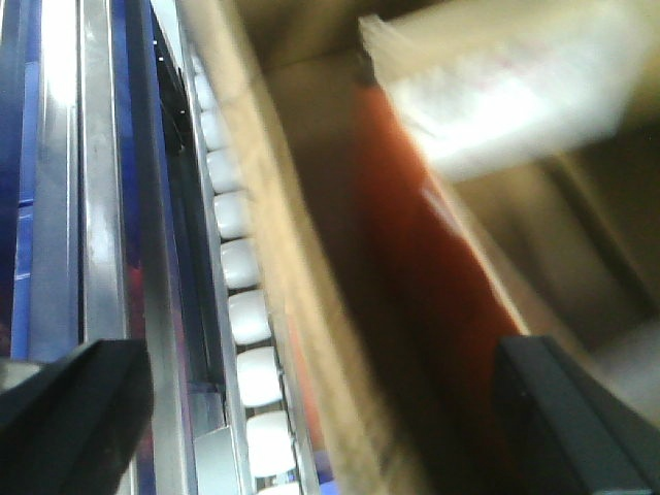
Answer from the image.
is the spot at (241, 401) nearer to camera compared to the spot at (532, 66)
No.

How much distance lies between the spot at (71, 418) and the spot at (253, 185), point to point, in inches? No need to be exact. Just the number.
3

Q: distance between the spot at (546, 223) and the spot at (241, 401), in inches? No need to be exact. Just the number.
8

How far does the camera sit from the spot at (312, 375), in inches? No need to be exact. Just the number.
5

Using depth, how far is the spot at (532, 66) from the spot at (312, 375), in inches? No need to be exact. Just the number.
7

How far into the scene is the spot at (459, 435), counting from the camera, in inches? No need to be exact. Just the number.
10

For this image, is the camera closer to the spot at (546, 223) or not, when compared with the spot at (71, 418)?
No.

